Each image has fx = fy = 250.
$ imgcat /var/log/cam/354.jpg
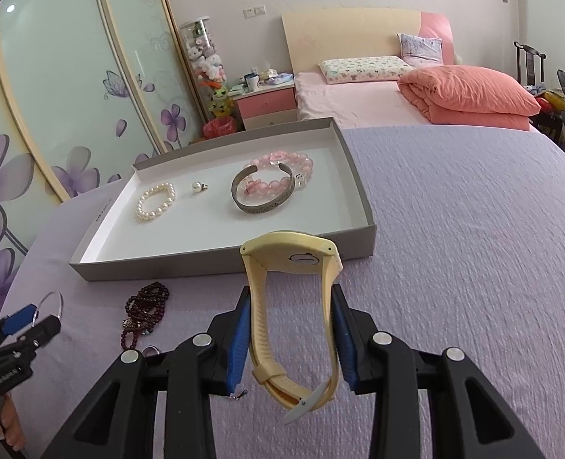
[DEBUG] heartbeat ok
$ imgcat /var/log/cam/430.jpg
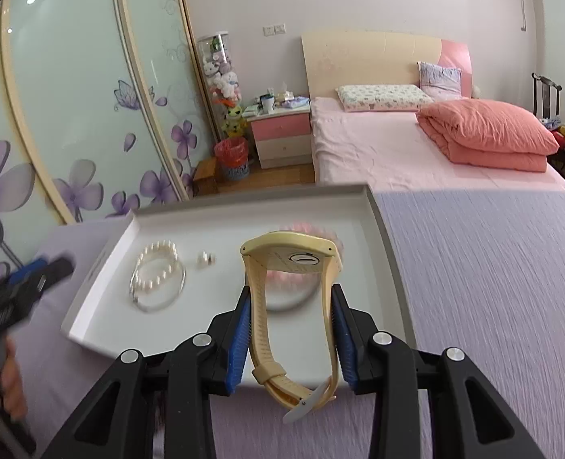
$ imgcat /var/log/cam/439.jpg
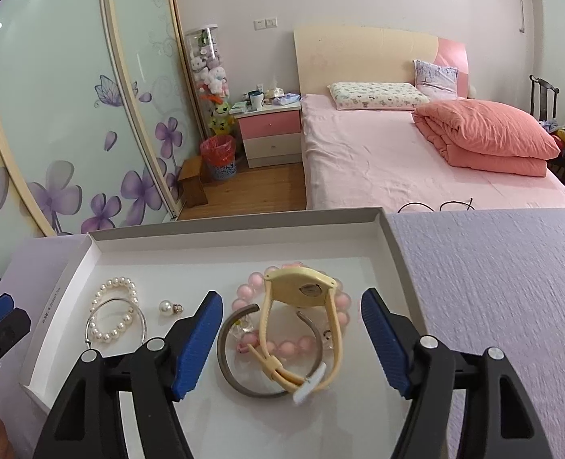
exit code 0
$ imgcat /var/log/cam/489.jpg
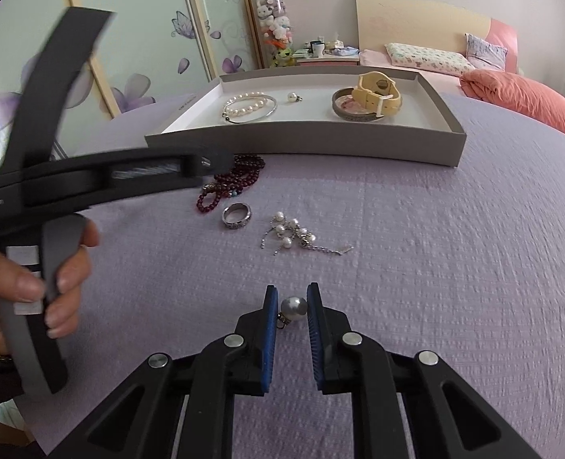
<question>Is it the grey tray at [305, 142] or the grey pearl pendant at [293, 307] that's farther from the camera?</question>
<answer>grey tray</answer>
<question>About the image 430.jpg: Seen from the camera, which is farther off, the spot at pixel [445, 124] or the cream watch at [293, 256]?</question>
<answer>spot at pixel [445, 124]</answer>
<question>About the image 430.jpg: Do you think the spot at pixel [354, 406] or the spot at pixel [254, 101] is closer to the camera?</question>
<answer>spot at pixel [354, 406]</answer>
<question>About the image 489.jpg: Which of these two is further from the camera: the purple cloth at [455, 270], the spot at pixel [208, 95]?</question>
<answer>spot at pixel [208, 95]</answer>
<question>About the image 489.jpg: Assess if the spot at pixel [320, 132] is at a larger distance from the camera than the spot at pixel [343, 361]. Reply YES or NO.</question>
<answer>YES</answer>
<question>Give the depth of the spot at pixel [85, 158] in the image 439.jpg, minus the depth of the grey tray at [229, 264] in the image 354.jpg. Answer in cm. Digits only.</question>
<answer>61.8</answer>
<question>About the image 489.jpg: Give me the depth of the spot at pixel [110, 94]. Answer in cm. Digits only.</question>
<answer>65.8</answer>
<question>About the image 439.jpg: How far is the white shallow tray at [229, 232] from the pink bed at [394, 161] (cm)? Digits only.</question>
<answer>88.4</answer>
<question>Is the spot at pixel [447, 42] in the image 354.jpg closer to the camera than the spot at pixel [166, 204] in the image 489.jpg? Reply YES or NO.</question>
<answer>NO</answer>
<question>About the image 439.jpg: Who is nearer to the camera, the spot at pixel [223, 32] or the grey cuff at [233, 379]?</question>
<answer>grey cuff at [233, 379]</answer>
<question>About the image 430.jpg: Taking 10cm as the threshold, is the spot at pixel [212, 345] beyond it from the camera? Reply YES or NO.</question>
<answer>NO</answer>
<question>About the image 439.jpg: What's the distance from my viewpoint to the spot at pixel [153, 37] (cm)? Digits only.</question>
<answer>113.4</answer>
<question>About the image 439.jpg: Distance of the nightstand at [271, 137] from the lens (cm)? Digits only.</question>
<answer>172.9</answer>
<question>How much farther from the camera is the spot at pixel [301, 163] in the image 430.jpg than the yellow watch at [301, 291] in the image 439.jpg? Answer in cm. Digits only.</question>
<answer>176.1</answer>
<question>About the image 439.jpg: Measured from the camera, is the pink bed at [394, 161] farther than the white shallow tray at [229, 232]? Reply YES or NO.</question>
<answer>YES</answer>
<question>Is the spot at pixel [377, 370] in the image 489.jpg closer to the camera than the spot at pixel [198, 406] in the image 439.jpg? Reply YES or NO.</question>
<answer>YES</answer>
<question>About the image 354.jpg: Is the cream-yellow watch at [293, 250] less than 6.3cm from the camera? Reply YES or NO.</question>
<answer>NO</answer>
